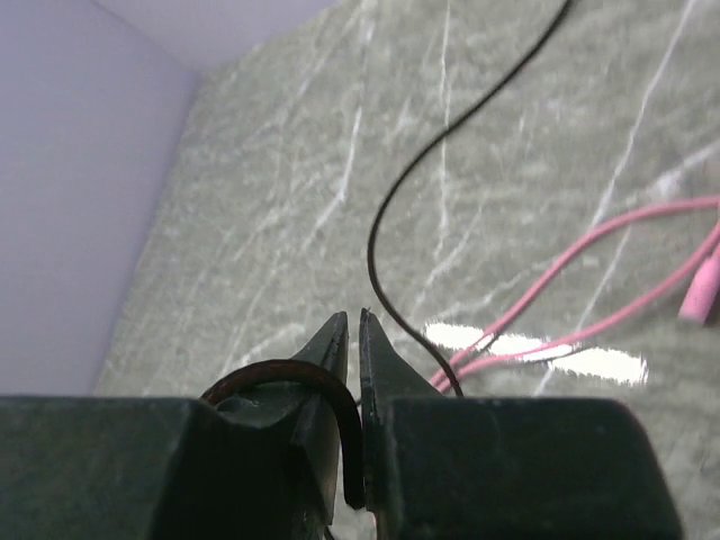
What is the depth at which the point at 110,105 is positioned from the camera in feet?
2.320

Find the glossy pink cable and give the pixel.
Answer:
(617,316)

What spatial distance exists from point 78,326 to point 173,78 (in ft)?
1.479

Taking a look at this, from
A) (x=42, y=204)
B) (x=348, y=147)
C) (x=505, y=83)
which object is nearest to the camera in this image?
(x=505, y=83)

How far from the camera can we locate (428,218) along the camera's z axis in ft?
1.130

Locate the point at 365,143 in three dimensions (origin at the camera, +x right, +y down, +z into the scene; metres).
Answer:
(-0.003, -0.119, 0.424)

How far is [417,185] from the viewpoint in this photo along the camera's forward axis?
0.361m

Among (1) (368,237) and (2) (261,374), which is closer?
(2) (261,374)

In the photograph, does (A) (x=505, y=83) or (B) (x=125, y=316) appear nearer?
(A) (x=505, y=83)

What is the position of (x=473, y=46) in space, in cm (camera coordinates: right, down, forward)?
(8.7, -18.4, 36.6)

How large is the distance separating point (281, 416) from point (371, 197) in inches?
13.35

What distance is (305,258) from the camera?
17.08 inches

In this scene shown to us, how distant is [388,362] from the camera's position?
3.85 inches

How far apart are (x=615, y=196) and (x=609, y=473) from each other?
26.3 cm

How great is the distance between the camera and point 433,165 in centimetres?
35.7

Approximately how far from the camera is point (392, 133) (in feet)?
1.320

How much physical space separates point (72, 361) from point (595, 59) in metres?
0.785

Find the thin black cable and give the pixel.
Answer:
(383, 213)

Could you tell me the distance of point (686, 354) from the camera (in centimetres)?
21.1
